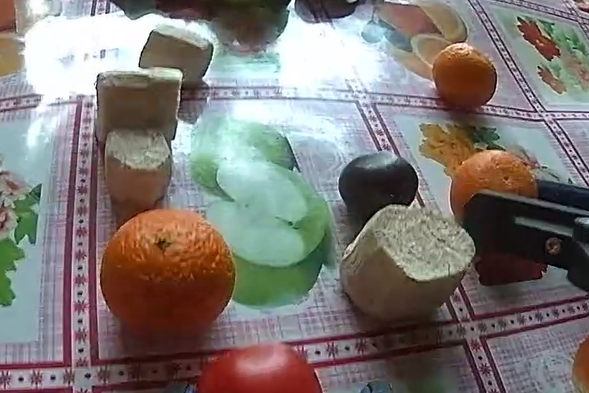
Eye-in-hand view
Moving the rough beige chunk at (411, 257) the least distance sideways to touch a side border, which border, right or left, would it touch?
Right.
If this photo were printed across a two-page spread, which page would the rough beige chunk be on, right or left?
Right.
